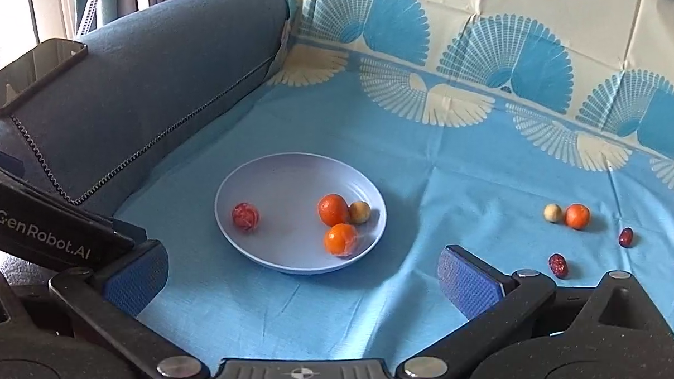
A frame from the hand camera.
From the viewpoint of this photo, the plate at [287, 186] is 0.518 meters away.
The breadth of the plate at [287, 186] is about 0.194 meters.
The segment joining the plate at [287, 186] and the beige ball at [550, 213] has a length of 0.355 meters.
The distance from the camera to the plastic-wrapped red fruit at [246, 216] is 0.448 meters.
